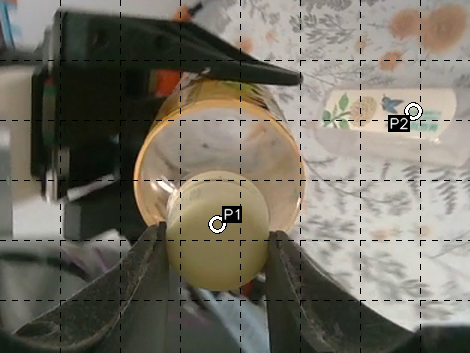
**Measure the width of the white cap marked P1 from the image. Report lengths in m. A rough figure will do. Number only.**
0.03

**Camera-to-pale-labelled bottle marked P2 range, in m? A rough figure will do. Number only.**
0.39

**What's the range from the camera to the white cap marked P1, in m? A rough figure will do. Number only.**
0.13

